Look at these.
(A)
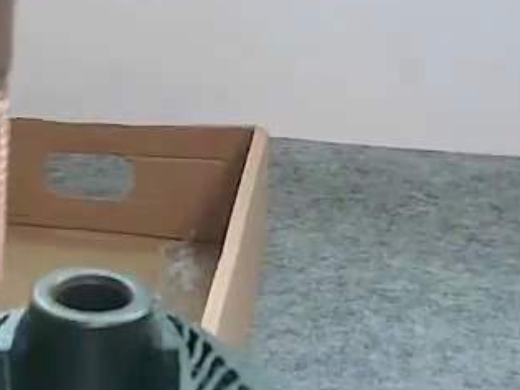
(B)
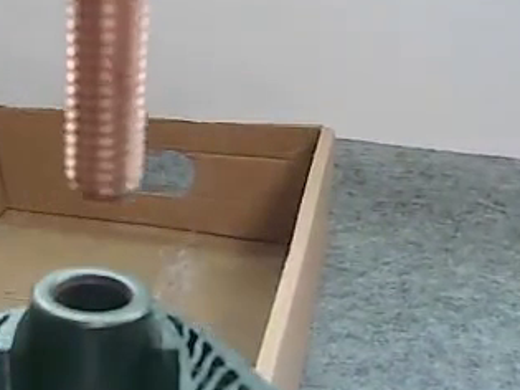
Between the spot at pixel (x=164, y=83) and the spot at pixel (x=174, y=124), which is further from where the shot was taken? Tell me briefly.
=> The spot at pixel (x=164, y=83), I'd say.
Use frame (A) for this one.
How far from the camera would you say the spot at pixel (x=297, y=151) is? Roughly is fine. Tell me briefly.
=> Roughly 455mm.
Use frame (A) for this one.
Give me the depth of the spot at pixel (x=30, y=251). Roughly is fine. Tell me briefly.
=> It's about 375mm away.
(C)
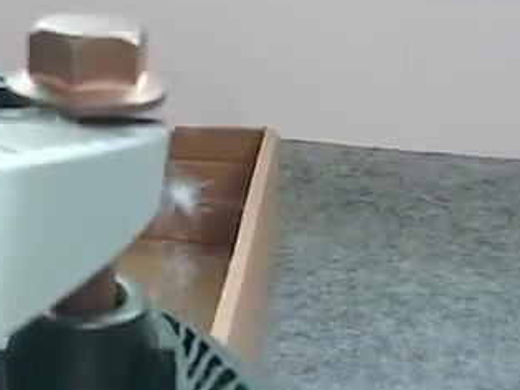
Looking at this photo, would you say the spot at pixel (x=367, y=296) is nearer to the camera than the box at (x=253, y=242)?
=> No.
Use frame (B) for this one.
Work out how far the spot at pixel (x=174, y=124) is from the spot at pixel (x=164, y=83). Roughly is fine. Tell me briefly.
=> Approximately 121mm.
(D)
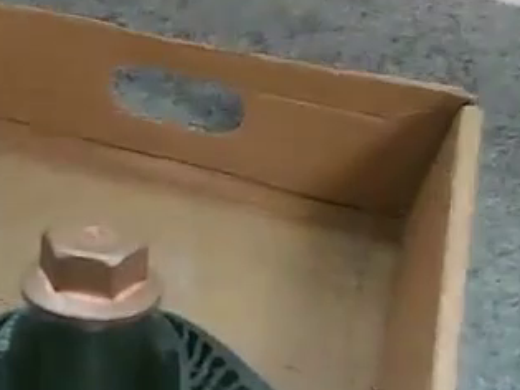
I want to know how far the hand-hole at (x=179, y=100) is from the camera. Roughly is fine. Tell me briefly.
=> About 314mm from the camera.
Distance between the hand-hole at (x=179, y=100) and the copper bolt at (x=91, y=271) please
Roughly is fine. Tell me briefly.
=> 213mm or so.
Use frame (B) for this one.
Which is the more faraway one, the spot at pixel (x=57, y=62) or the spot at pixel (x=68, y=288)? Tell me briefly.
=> The spot at pixel (x=57, y=62) is the farther one.
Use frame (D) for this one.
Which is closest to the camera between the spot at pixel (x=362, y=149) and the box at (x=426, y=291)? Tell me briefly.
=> The nearer one is the box at (x=426, y=291).
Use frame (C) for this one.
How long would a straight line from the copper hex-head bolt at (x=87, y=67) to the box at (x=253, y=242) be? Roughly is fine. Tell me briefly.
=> About 182mm, straight-line.
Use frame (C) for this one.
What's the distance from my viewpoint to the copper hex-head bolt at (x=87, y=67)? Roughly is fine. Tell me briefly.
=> Estimated at 89mm.
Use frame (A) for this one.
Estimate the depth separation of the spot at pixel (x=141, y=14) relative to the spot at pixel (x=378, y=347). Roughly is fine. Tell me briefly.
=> 132mm more distance.
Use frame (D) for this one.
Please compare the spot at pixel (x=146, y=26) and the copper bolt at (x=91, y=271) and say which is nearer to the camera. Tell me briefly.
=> The copper bolt at (x=91, y=271) is in front.
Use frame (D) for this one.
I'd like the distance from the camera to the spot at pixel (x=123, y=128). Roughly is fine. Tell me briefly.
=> It's roughly 282mm from the lens.
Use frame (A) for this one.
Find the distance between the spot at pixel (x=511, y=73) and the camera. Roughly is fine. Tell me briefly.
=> Its depth is about 419mm.
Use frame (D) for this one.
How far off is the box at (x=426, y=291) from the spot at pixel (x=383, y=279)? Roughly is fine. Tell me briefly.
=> About 56mm apart.
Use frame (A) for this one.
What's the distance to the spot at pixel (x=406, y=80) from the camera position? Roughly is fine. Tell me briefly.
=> The spot at pixel (x=406, y=80) sits about 431mm away.
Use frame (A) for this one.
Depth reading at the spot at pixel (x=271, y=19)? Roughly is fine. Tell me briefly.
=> 427mm from the camera.
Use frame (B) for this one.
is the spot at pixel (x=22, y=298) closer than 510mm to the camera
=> Yes.
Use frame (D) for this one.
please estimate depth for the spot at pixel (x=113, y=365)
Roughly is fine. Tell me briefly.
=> It's 110mm away.
